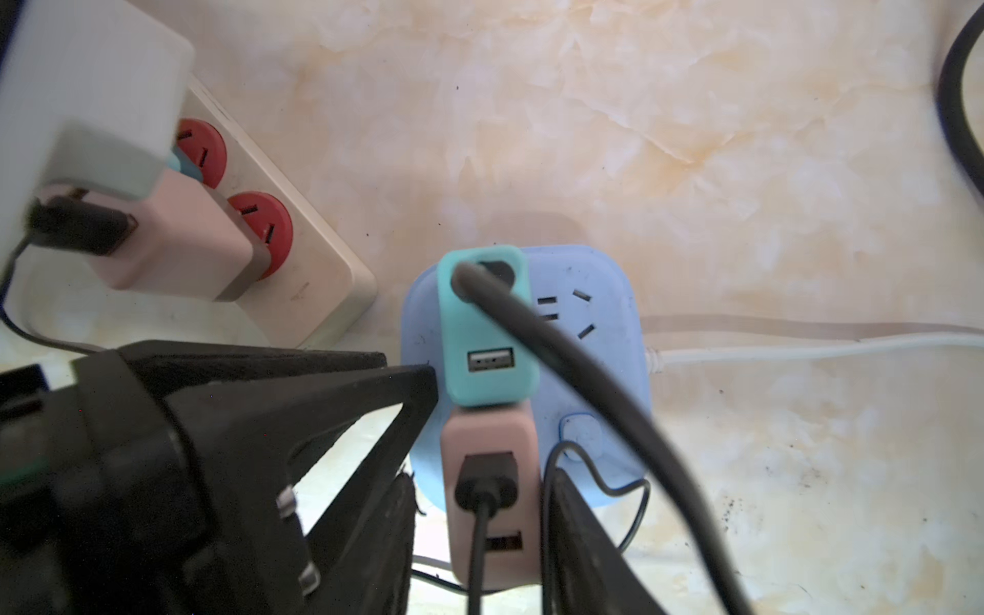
Q1. Someone faces the lens and wants the teal adapter at (458, 330). Starting from the blue socket at (618, 340), which way should they reach, their left or right?
A1. right

Q2. Which way, left or right in the camera's view, would the blue socket at (618, 340) move if kicked on the side turned away from the teal adapter at (458, 330)?
A2. left

Q3. Printing this photo line by line beginning at the top, would the black lead at (479, 542) start printing later than the pink adapter at (491, 430)?
A3. yes

